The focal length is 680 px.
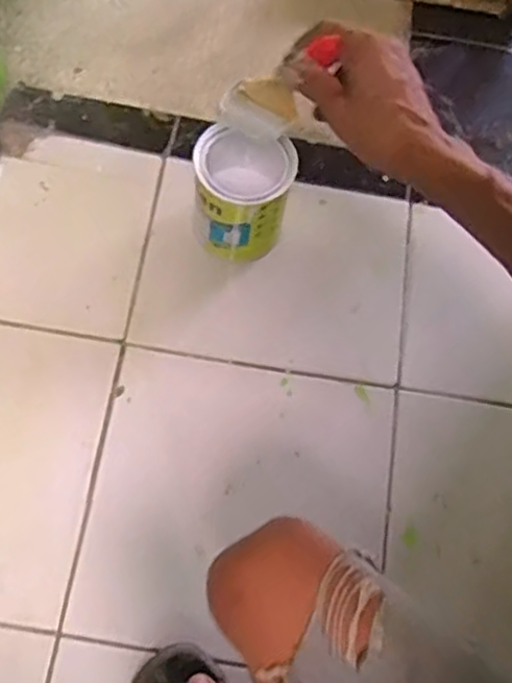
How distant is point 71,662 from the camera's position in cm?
61.9

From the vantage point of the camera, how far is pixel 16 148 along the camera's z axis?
2.722ft

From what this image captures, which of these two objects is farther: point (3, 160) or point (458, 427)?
point (3, 160)

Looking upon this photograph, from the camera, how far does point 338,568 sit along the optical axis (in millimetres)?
441

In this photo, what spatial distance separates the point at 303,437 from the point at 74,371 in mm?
259

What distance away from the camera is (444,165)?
1.462ft

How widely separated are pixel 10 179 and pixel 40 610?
19.55 inches

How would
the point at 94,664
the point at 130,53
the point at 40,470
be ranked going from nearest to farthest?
the point at 94,664 < the point at 40,470 < the point at 130,53

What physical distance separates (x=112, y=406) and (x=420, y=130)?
1.386 feet

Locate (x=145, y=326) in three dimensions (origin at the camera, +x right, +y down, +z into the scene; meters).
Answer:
(-0.125, -0.016, 0.762)

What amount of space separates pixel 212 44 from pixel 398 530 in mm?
688

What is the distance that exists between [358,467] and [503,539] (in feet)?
0.550

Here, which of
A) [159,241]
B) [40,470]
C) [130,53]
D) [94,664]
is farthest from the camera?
[130,53]

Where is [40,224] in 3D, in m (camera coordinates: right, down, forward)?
(-0.256, -0.138, 0.802)

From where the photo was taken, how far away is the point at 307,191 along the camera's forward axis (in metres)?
0.833

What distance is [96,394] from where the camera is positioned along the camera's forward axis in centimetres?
72.3

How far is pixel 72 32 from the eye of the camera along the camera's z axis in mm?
951

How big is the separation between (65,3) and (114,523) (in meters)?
0.741

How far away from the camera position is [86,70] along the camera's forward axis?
0.923 m

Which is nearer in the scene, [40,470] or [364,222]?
[40,470]

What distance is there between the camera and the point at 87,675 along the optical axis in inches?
24.29

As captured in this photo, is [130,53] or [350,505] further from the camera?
[130,53]

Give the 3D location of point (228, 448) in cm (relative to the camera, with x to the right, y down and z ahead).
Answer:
(-2.9, 11.3, 70.7)
